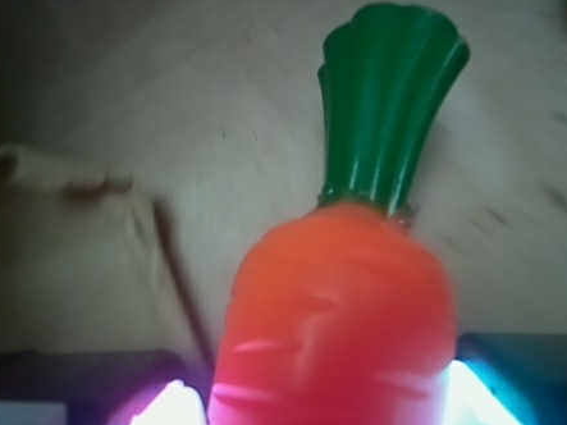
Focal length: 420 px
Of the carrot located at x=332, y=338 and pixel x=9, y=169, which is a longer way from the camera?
It's pixel x=9, y=169.
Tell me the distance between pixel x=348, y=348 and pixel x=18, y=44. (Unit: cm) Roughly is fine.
I get 8 centimetres.
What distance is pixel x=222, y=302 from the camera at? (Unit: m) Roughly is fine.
The camera is 0.08 metres from pixel x=222, y=302.
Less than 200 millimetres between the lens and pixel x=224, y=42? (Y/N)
Y
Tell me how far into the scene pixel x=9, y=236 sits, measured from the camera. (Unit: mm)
Close to 81 millimetres.
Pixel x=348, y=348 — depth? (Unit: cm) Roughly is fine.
It's roughly 6 centimetres from the lens.
